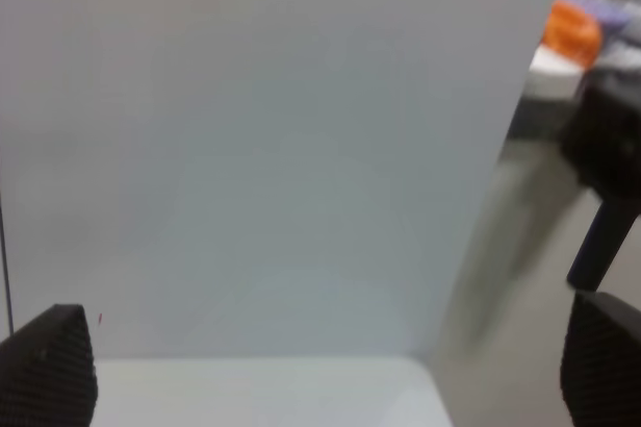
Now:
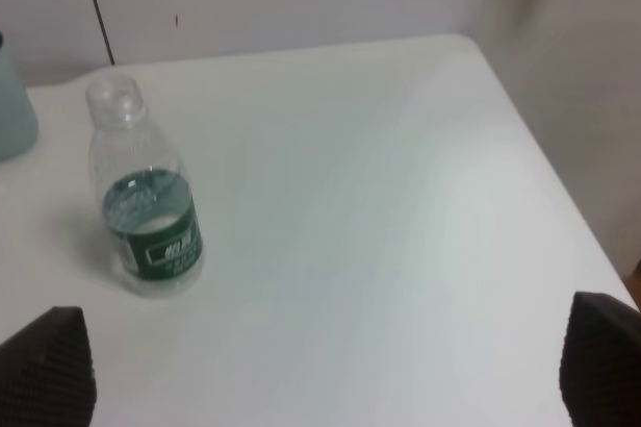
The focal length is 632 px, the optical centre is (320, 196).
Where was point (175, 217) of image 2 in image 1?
out of view
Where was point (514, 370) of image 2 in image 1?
out of view
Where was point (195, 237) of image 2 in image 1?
out of view
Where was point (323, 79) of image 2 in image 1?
[250, 417]
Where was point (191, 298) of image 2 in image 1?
out of view
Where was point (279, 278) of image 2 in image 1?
out of view
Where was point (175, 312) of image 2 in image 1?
out of view
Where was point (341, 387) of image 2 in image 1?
out of view
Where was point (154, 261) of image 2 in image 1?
out of view
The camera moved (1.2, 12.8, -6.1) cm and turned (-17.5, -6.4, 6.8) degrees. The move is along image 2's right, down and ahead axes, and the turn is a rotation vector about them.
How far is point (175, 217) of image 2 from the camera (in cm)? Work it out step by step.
Same point in image 1: out of view, so can't triangulate
Depth: about 36.7 cm
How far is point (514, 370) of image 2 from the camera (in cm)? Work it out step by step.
Same point in image 1: out of view, so can't triangulate
Depth: about 38.4 cm
